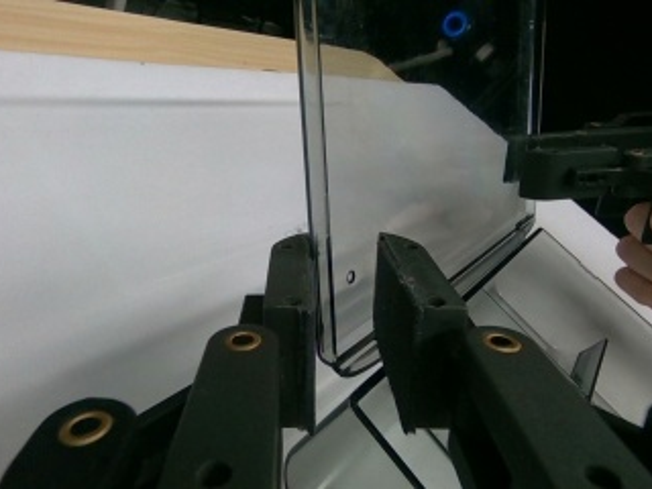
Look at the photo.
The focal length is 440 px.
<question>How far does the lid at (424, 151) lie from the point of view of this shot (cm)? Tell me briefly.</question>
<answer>Depth: 14.2cm.</answer>
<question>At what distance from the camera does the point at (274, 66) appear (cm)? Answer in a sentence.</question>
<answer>That's 38.0cm.</answer>
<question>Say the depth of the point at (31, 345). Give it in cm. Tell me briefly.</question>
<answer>11.1cm or so.</answer>
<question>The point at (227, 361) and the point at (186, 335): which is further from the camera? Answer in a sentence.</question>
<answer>That's the point at (186, 335).</answer>
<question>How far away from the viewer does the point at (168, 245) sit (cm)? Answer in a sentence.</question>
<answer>I'd estimate 15.7cm.</answer>
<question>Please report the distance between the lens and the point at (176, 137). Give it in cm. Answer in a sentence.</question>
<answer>It's roughly 20.3cm from the lens.</answer>
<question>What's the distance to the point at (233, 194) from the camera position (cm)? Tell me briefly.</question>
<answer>Approximately 19.6cm.</answer>
